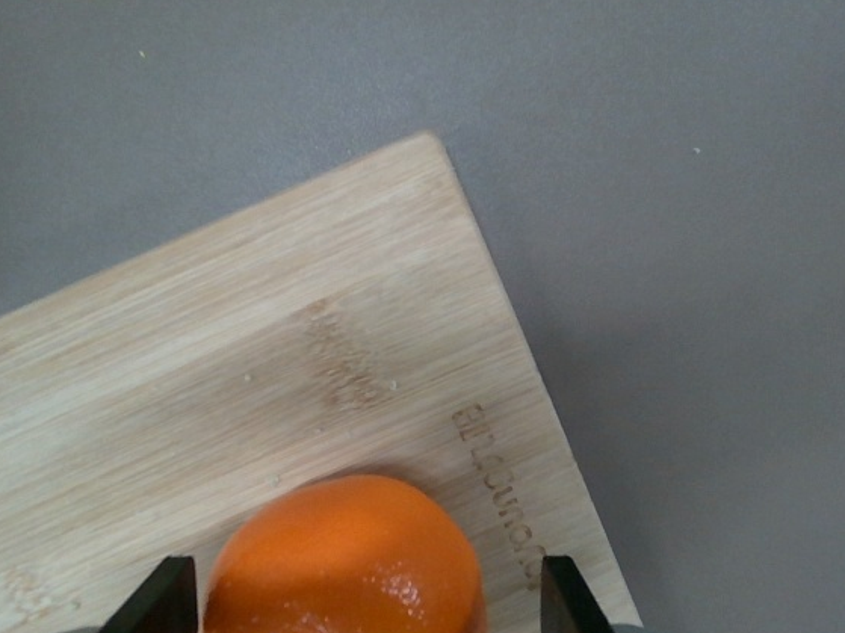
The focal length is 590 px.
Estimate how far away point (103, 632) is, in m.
0.116
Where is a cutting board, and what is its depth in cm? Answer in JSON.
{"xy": [327, 333], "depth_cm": 18.1}
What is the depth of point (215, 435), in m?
0.183
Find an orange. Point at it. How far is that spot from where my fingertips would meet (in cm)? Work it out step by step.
Where the fingertips would meet: at (370, 569), depth: about 16.4 cm
Orange: at (346, 589), depth: about 14.0 cm
Forward = object depth - fingertip depth = 14.0 - 16.4 = -2.4 cm
Right of the fingertips: about -0.4 cm
Down from the fingertips: about -0.4 cm
Total distance = sqrt(forward^2 + right^2 + down^2) = sqrt((-2.4)^2 + (-0.4)^2 + (-0.4)^2) = 2.5 cm
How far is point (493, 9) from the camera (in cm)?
18.6
